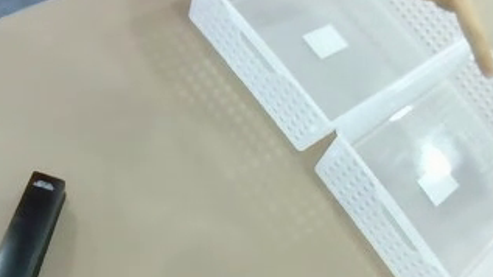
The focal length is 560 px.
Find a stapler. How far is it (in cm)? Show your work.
Position in the image: (25, 246)
Endpoints: (1, 240), (44, 255)
Apparent size = √((44 − 1)² + (255 − 240)²) = 46 px
Physical size ≈ 3.4 cm
Distance = focal length × physical size / apparent size = 560 × 3.4 / 46 = 41.4 cm
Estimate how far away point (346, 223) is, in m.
0.54
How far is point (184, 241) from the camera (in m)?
0.49
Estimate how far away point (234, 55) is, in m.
0.56
